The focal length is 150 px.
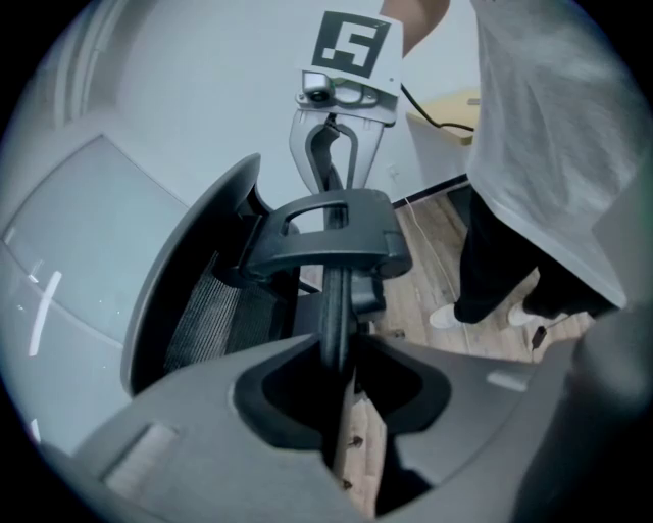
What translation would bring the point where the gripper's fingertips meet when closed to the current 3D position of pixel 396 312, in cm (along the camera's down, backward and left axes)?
(30.7, -88.9, -45.9)

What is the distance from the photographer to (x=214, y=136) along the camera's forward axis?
0.766 m

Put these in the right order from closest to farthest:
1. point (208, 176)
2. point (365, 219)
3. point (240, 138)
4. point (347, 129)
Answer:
1. point (365, 219)
2. point (347, 129)
3. point (240, 138)
4. point (208, 176)

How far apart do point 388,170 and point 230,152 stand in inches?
48.71

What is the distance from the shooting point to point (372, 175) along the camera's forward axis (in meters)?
1.145

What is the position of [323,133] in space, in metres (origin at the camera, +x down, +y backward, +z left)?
(-0.150, -0.150, 0.007)

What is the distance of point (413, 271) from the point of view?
1054mm

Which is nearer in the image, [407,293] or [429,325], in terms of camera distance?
[429,325]

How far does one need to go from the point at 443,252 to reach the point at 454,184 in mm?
750

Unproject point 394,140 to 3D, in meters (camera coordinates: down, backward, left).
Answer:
(-0.889, -0.918, -0.477)

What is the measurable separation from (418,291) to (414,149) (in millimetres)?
1081

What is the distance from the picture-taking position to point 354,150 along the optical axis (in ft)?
0.478

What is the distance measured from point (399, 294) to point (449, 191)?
1.055m

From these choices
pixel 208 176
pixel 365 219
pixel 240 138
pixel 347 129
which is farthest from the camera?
pixel 208 176

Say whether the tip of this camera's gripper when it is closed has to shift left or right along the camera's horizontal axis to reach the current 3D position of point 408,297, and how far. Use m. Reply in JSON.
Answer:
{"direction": "right", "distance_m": 0.543}

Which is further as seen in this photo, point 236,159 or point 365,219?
point 236,159

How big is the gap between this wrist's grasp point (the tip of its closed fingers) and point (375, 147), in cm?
18.0

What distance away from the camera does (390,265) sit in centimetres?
10.3

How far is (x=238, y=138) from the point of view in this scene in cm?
81.5

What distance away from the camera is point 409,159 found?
40.36 inches

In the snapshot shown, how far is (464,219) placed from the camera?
942 mm

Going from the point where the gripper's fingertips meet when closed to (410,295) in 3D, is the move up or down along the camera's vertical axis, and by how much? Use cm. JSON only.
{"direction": "down", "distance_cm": 19.2}

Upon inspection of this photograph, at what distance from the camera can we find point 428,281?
95.5 centimetres

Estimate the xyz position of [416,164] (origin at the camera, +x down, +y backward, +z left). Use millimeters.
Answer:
(-791, -1052, -719)

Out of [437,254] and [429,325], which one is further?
[437,254]

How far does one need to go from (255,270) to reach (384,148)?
1290mm

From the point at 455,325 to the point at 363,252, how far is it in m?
1.035
